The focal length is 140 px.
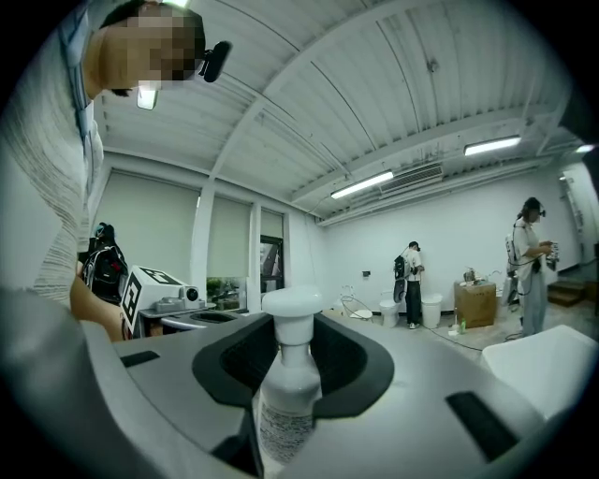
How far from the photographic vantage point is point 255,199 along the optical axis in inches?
99.19

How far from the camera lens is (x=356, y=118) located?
1.284 meters

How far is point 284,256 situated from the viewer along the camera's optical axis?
9.884 ft

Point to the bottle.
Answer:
(289, 384)

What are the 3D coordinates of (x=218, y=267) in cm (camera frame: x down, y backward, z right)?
(38.2, -199.8, -122.0)

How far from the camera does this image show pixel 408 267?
2168mm

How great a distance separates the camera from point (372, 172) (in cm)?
224.0

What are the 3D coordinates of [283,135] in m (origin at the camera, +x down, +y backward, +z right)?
(-1.369, -1.543, -0.186)

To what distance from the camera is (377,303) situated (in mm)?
2810

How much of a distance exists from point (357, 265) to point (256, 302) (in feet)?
8.005

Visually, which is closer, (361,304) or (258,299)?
(258,299)

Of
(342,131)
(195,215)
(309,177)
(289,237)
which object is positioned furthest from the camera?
(289,237)

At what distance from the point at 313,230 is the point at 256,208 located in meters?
1.616

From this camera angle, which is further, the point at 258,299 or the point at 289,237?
the point at 289,237

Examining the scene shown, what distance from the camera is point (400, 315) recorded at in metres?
2.372

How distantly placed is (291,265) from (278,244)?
553 millimetres

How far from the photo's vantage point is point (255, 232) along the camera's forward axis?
7.972ft

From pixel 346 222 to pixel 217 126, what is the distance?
3.390 metres
